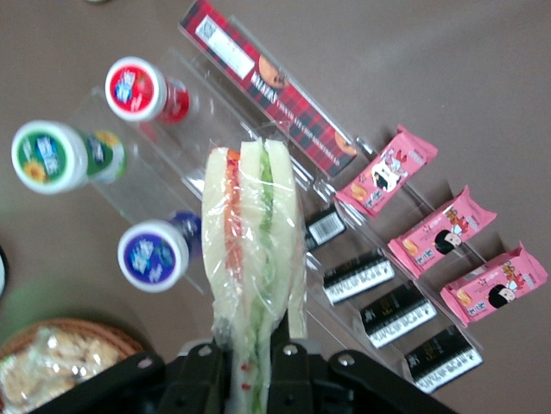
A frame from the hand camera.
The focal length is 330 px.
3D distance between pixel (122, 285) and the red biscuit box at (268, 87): 39.1 cm
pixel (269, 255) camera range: 14.8 cm
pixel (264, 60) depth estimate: 35.1 cm
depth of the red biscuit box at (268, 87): 35.5 cm
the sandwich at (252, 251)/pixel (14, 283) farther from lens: pixel (14, 283)
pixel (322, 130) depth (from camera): 35.7 cm
